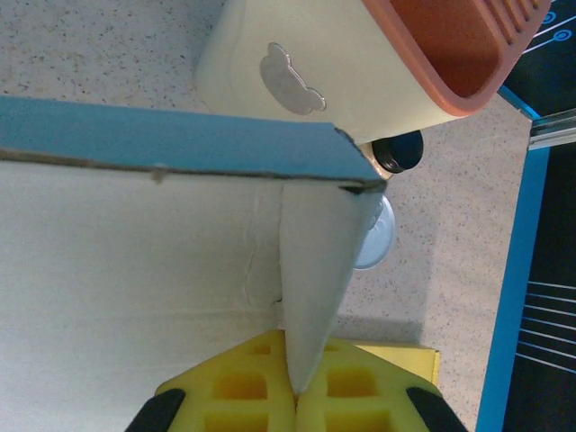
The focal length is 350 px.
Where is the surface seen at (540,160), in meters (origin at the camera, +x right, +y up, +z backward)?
(0.412, 0.097, -0.572)

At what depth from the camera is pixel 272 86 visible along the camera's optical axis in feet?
0.731

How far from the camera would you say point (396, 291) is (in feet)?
1.327

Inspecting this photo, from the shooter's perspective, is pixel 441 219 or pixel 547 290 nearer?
pixel 441 219

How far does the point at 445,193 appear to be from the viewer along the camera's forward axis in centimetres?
44.6

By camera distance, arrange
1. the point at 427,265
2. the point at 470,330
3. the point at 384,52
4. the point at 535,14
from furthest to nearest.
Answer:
the point at 470,330
the point at 427,265
the point at 535,14
the point at 384,52

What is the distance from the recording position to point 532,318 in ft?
1.707

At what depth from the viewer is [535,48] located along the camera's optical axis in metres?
0.451

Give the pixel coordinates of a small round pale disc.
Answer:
(375, 237)

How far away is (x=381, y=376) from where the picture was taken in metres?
0.067

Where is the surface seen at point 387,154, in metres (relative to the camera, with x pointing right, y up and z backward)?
(0.076, 0.050, -0.271)

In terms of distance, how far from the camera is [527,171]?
1.811 ft

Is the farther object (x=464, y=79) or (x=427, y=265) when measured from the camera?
(x=427, y=265)

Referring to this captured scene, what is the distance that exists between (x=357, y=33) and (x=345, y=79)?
29 mm

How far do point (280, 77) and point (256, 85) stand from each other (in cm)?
2.7

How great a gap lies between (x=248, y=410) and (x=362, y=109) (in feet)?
0.541

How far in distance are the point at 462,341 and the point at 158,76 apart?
1.519 feet

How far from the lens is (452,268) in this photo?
1.473ft
